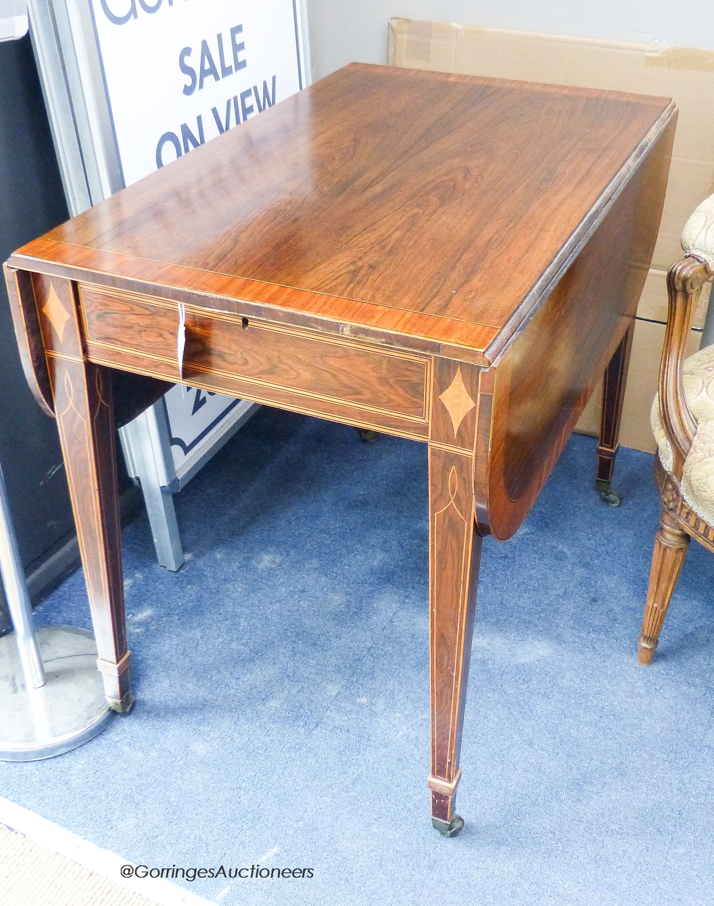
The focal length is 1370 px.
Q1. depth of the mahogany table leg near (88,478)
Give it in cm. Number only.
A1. 185.2

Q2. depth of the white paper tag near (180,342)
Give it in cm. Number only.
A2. 165.3

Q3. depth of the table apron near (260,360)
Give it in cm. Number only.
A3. 165.0

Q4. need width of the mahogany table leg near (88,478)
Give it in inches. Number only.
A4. 2.3

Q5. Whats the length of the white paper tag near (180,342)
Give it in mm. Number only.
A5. 108

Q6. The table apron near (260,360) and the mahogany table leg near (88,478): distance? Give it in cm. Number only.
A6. 35.2

